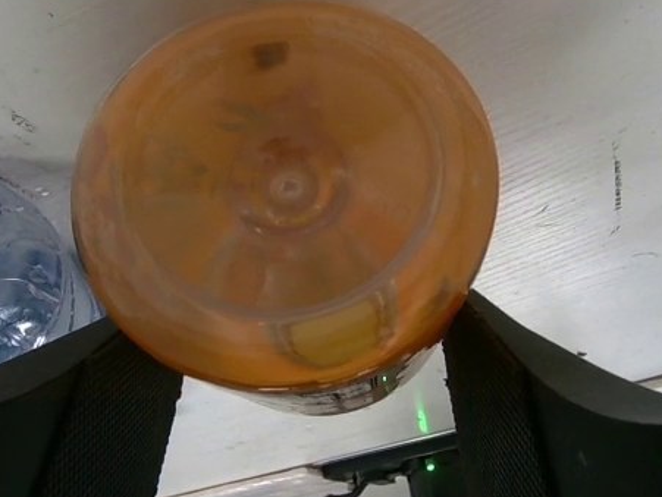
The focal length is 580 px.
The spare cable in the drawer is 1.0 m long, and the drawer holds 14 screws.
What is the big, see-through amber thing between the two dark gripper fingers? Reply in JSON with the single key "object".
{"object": "bottle"}
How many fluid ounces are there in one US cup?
8 fluid ounces
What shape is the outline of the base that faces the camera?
Round, roughly oval
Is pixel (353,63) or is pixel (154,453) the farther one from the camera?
pixel (154,453)
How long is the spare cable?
The spare cable is 1.0 m long.
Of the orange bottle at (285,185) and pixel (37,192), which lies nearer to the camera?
the orange bottle at (285,185)
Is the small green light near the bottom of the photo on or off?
The green light is on.
